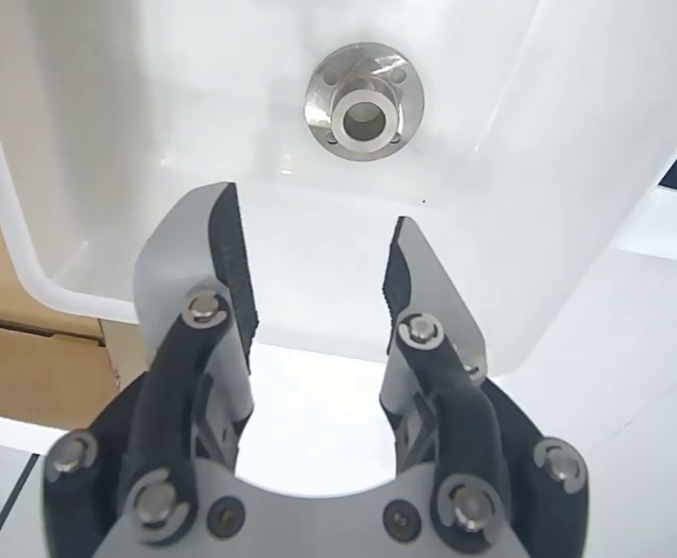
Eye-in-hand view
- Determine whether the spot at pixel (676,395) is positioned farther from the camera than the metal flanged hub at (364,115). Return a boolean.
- true
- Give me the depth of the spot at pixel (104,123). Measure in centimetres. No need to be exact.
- 17 cm
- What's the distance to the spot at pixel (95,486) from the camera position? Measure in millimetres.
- 69 mm
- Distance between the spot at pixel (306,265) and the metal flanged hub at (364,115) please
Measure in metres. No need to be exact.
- 0.08 m
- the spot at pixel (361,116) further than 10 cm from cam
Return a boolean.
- true
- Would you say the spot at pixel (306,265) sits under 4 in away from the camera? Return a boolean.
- false
